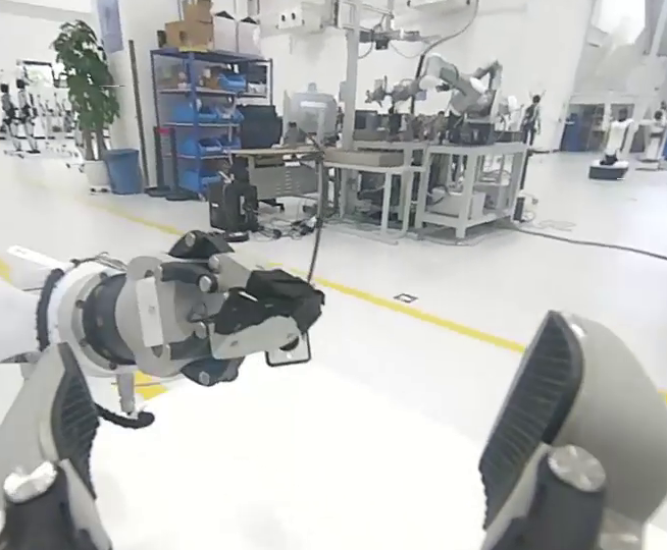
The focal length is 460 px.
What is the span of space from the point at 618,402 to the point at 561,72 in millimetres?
6562

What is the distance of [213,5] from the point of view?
455.2cm

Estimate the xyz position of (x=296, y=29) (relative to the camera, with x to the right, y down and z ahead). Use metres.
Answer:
(-0.504, -3.045, 5.928)

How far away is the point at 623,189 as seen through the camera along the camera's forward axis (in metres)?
5.542

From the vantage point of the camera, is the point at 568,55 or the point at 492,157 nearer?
the point at 492,157

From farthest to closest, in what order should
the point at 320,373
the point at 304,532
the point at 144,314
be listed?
the point at 320,373 > the point at 304,532 > the point at 144,314

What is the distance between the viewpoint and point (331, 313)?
2614mm

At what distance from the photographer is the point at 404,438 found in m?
0.589

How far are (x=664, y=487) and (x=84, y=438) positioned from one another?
110 mm

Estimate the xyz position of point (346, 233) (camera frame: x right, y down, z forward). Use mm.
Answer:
(90, -344, 4211)

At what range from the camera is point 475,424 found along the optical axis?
1.729 m

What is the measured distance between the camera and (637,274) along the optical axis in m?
3.374

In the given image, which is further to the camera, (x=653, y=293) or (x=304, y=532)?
(x=653, y=293)

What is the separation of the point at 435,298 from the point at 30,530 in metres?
2.865

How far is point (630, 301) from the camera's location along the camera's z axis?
2.910 m

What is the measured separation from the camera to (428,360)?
2159 millimetres

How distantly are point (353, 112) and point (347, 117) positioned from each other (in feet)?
0.271
